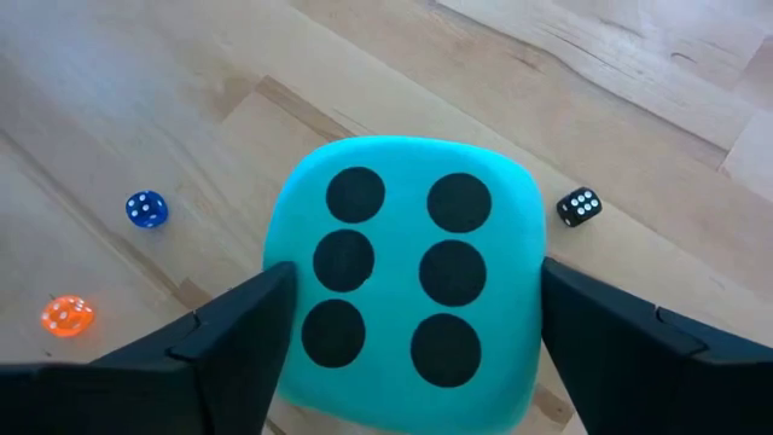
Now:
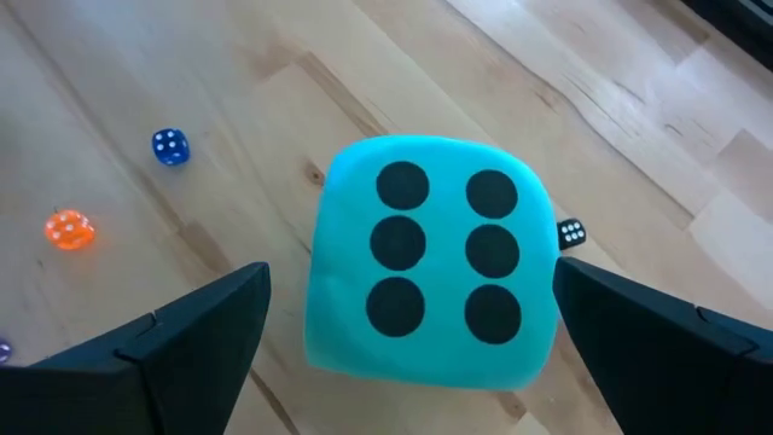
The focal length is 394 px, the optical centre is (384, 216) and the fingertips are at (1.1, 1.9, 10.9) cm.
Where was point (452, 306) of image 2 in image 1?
[397, 337]
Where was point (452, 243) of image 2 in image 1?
[404, 261]
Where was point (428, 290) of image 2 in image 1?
[370, 316]
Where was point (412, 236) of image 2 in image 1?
[359, 252]
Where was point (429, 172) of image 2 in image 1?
[386, 178]
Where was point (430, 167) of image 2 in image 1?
[388, 172]
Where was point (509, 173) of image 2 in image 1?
[480, 175]
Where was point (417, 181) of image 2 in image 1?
[371, 190]
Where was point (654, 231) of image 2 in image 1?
[681, 179]
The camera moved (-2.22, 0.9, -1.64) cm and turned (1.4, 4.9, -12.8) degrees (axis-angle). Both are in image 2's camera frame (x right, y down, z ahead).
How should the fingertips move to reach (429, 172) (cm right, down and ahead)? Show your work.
Same point in image 1: (386, 178)
Lens distortion: small
With the camera's turn undone = (386, 178) rotated by (-1.4, -4.9, 12.8) degrees = (360, 185)
Parallax in x = 360 - 429 = -69 px
Pixels from centre = 360 - 384 = -24 px
Depth = (focal length × move right - pixels from centre × move ahead) / parallax = (394 × (-2.22) - (-24) × (-1.64)) / (-69) = (-874.68 - 39.36) / (-69) = -914.04 / (-69) = 13.2 cm
Right of the camera = (x - centre x) × depth / focal length = (429 - 384) × 13.2 / 394 = 1.5 cm
Down from the camera = (y - centre y) × depth / focal length = (172 - 216) × 13.2 / 394 = -1.5 cm
From the fingertips = (right, down, depth) - fingertips = (1.5, -1.5, 13.2) - (1.1, 1.9, 10.9) = (0.4, -3.4, 2.3) cm
Would the fingertips close on that exact spot? no
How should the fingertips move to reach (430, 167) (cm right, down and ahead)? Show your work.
Same point in image 1: (388, 172)
Lens distortion: small
With the camera's turn undone = (388, 172) rotated by (-1.4, -4.9, 12.8) degrees = (363, 180)
Parallax in x = 363 - 430 = -67 px
Pixels from centre = 363 - 384 = -21 px
Depth = (focal length × move right - pixels from centre × move ahead) / parallax = (394 × (-2.22) - (-21) × (-1.64)) / (-67) = (-874.68 - 34.44) / (-67) = -909.12 / (-67) = 13.6 cm
Right of the camera = (x - centre x) × depth / focal length = (430 - 384) × 13.6 / 394 = 1.6 cm
Down from the camera = (y - centre y) × depth / focal length = (167 - 216) × 13.6 / 394 = -1.7 cm
From the fingertips = (right, down, depth) - fingertips = (1.6, -1.7, 13.6) - (1.1, 1.9, 10.9) = (0.5, -3.6, 2.7) cm
Would the fingertips close on that exact spot? no
